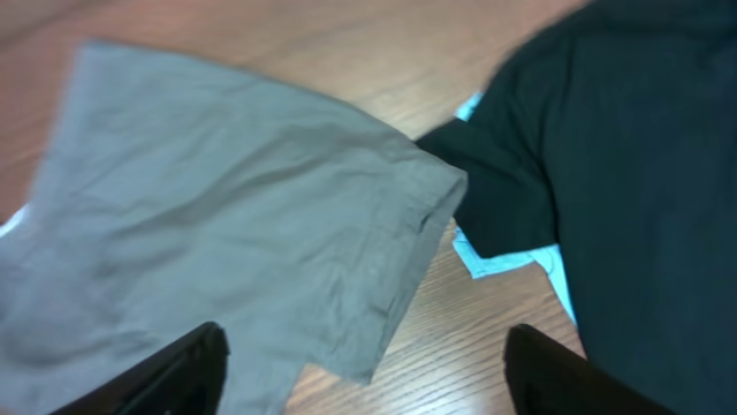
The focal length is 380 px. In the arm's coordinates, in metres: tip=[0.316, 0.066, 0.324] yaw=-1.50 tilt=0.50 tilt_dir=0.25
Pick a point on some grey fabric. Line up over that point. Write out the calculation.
Grey fabric: at (238, 208)
Spot straight below the gripper: (393, 255)
Gap right in the image: about -0.187 m
Gap up in the image: about 0.053 m
Image right, in the arm's axes = (cos(yaw), sin(yaw)) = (cos(-1.50), sin(-1.50)) = (0.071, -0.997)
Image up, in the arm's axes = (-sin(yaw), cos(yaw)) = (0.997, 0.071)
Move = gap right * image right + gap up * image up = -0.187 * (0.071, -0.997) + 0.053 * (0.997, 0.071) = (0.040, 0.190) m
New position = tip + move = (0.316, 0.066) + (0.040, 0.190) = (0.356, 0.256) m
Length of the move = sqrt(0.040^2 + 0.190^2) = 0.194 m
Already lined up (within 0.02 m)? 0.194 >= 0.02, so no
